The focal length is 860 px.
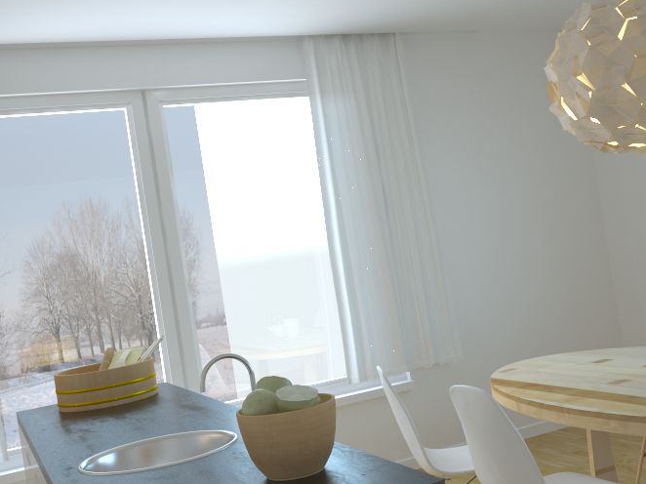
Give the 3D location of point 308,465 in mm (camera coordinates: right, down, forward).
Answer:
(-27, 444, 1718)

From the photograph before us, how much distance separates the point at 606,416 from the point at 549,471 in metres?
2.10

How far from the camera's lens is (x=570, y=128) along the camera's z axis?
131 inches

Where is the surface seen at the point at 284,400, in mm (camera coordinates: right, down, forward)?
(-75, 311, 1700)

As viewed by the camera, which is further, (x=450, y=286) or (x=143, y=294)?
(x=450, y=286)

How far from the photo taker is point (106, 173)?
485cm

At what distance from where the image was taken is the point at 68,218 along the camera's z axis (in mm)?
4758

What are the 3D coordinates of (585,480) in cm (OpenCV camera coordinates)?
(92, 84, 299)

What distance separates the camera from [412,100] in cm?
542

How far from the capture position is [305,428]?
1.70 m

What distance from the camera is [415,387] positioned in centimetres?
530

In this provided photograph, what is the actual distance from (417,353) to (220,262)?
4.34 feet

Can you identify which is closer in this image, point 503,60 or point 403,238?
point 403,238

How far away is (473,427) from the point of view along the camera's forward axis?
9.18 feet

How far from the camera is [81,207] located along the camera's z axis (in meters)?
4.79

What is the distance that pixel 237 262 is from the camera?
5087 mm

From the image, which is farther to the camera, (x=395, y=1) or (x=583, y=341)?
(x=583, y=341)

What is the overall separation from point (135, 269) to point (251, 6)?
1577 millimetres

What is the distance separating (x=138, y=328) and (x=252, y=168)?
3.74 ft

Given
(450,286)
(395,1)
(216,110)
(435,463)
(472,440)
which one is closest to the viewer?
(472,440)

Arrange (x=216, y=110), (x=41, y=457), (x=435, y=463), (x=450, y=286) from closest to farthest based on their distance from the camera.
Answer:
(x=41, y=457)
(x=435, y=463)
(x=216, y=110)
(x=450, y=286)

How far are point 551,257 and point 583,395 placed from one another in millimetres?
2762

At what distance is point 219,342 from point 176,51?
1675 millimetres
